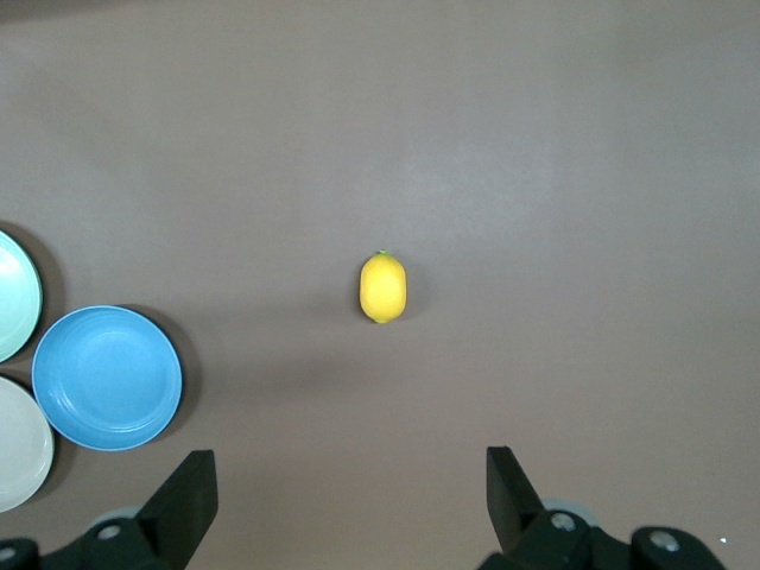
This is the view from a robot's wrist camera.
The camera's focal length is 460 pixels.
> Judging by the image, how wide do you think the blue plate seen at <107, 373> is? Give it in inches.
7.7
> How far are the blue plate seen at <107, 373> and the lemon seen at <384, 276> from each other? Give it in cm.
40.3
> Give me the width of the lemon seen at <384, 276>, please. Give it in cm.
5.4
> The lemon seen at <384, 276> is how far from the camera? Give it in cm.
54.6
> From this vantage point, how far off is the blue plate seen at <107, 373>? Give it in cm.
61.7
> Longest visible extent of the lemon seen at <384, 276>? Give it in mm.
88
